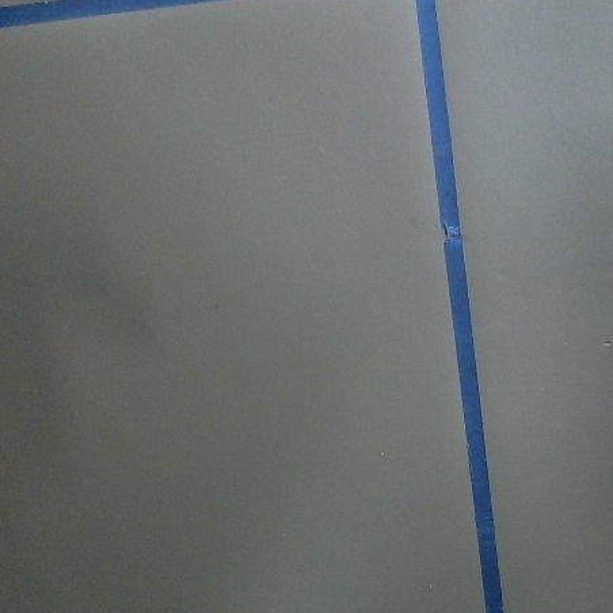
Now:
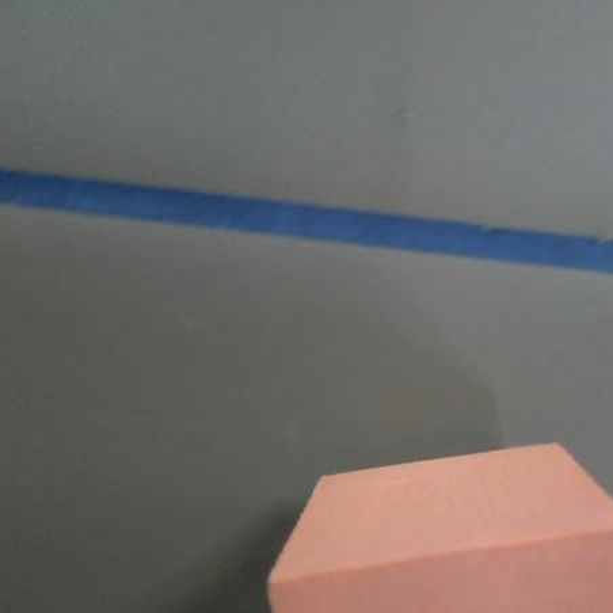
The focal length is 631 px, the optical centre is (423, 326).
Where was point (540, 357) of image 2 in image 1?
out of view
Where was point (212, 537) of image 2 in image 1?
out of view
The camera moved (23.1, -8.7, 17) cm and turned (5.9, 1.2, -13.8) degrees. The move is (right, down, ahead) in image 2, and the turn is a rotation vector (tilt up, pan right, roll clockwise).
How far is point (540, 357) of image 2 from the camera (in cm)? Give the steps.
Match in image 1: out of view, so can't triangulate
Estimated depth ≈ 17.4 cm
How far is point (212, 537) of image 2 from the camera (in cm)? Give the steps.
Match in image 1: out of view, so can't triangulate
Estimated depth ≈ 17.0 cm
